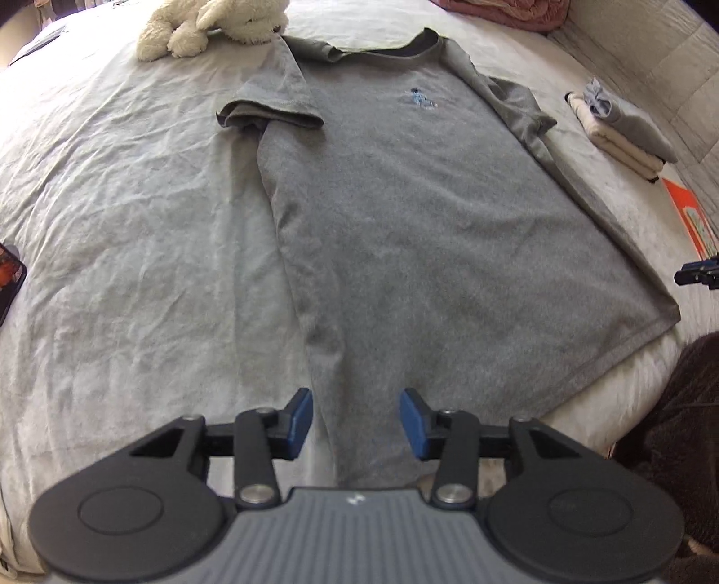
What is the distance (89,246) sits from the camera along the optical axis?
226 mm

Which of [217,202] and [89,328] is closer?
[89,328]

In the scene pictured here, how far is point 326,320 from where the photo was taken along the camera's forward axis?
22.9cm

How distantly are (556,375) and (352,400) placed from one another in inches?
6.79

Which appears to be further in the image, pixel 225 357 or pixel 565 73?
pixel 565 73

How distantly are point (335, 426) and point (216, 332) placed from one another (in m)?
0.104

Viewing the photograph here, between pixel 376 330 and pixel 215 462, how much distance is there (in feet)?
0.468

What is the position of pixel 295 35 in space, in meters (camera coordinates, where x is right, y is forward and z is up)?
(-0.104, 0.421, 0.485)

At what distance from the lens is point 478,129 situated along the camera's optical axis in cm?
35.7

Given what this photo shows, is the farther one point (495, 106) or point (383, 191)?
point (495, 106)

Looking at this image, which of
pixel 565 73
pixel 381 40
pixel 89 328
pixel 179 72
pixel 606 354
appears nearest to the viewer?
pixel 89 328

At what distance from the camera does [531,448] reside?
0.241ft

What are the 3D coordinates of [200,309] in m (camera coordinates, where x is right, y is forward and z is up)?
(-0.111, 0.224, 0.005)

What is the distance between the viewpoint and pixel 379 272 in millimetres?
254

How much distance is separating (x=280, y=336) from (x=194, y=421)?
5.49 inches

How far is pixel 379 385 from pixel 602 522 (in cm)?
18.3

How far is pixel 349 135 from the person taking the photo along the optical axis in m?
0.312

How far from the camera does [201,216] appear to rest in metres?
0.253

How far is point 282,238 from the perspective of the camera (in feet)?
0.824

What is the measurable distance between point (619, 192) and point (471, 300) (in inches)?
15.57

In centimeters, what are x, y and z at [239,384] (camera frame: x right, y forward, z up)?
(-7.6, 21.0, -4.5)

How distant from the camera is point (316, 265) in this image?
248mm

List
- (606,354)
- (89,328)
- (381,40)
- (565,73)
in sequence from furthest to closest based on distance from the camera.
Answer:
1. (565,73)
2. (381,40)
3. (606,354)
4. (89,328)
